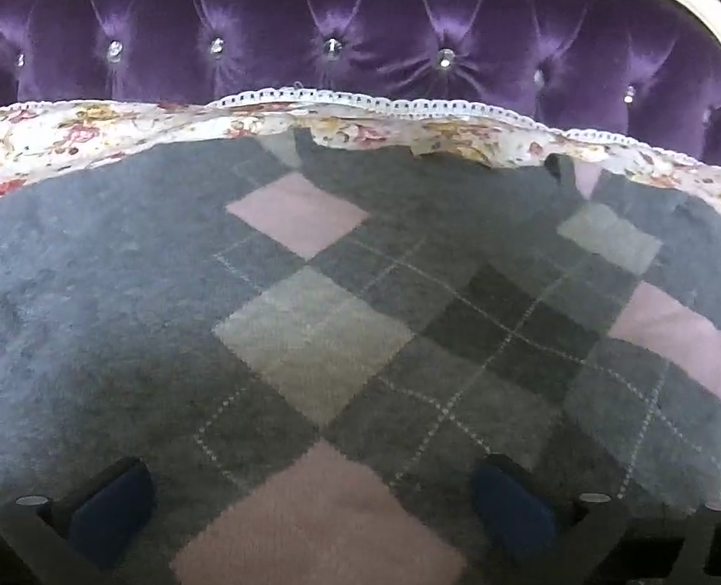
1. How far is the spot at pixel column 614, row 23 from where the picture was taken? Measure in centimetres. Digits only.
43.5
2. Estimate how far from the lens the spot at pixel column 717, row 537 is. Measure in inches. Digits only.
3.1
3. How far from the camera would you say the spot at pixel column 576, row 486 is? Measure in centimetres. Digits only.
13.1
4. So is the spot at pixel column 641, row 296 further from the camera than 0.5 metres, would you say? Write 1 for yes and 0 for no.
0
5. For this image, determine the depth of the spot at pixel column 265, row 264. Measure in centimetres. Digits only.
22.1
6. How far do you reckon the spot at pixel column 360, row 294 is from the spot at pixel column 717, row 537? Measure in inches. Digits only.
5.9
